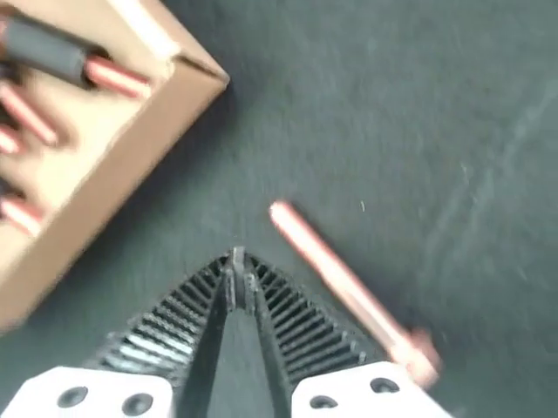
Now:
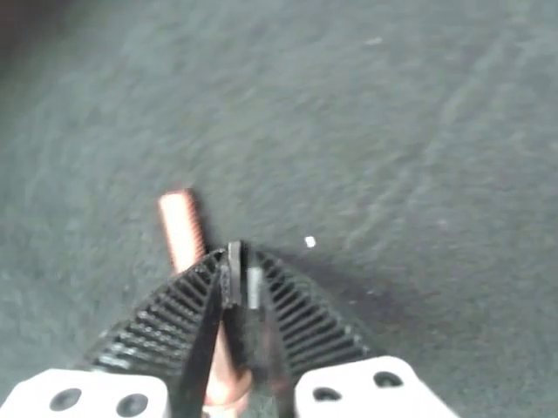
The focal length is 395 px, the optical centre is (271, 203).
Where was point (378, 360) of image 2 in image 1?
on the gripper
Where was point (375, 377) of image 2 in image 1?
on the gripper
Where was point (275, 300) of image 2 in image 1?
on the gripper
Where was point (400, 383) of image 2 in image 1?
on the gripper
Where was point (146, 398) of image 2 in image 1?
on the gripper
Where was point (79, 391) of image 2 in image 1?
on the gripper
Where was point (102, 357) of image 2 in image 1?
on the gripper
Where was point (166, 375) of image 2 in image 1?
on the gripper
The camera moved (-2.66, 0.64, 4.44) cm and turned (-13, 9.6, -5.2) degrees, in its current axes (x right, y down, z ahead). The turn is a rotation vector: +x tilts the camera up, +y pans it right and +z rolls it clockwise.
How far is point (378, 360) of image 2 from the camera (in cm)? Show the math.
In image 1: it moves with the camera, so can't triangulate
Estimated depth ≈ 8.1 cm
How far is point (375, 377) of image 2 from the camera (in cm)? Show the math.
In image 1: it moves with the camera, so can't triangulate
Estimated depth ≈ 7.7 cm
